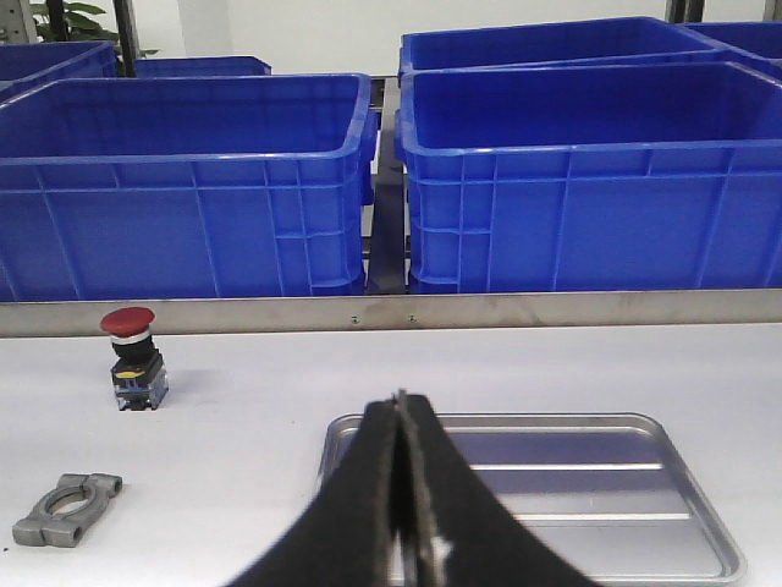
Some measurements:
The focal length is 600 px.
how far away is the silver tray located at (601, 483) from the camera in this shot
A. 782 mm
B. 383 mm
B
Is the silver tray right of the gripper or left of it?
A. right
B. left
A
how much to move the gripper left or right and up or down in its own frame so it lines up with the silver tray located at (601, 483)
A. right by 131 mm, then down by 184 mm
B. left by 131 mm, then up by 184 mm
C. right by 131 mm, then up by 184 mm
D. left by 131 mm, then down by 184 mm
A
